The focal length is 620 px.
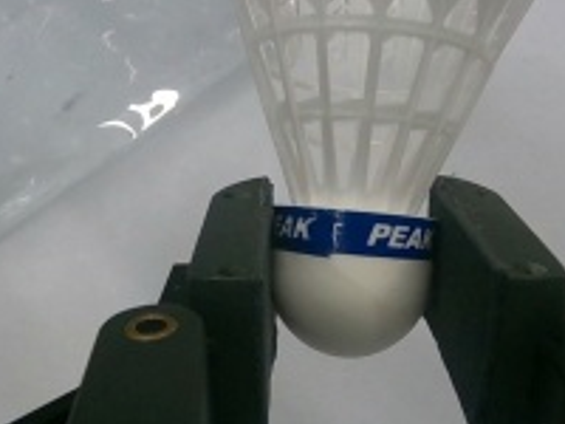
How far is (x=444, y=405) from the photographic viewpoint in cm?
18.5

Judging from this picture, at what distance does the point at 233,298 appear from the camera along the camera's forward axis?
2.88 inches

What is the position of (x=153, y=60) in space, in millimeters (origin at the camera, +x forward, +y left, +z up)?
(274, 56, 66)

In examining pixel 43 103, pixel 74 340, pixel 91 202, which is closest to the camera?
pixel 74 340

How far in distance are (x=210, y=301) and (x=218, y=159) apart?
17.3 centimetres

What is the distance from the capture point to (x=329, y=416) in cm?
18.8

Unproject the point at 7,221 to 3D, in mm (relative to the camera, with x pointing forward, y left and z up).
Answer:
(238, 105, -4)

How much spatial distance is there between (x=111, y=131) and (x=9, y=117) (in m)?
0.05

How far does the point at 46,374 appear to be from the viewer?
0.673ft

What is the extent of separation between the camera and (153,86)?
0.872 feet

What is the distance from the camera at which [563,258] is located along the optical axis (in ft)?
0.68

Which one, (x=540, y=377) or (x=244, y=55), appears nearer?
(x=540, y=377)

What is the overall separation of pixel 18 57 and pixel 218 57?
0.306 ft

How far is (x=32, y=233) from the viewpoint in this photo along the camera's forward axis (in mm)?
235

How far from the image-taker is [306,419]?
0.19 m

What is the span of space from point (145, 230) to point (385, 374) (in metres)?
0.10

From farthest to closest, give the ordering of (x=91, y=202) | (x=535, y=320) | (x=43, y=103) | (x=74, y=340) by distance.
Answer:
1. (x=43, y=103)
2. (x=91, y=202)
3. (x=74, y=340)
4. (x=535, y=320)

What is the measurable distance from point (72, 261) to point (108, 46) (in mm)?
107

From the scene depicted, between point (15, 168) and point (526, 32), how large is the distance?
219mm

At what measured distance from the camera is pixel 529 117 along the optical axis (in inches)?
9.35

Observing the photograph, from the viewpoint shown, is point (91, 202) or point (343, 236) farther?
point (91, 202)

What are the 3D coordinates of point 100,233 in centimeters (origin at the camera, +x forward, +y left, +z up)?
(23.2, 6.8, -0.8)
